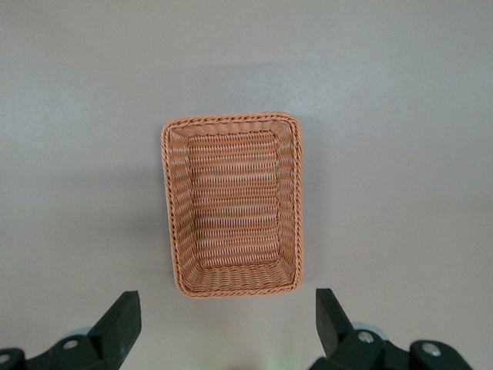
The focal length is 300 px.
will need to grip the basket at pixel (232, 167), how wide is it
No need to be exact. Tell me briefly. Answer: I'd put it at 241 millimeters.
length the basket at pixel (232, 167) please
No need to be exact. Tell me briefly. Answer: It comes to about 339 millimeters.
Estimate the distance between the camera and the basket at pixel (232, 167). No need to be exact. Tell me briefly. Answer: Somewhere near 584 millimeters.
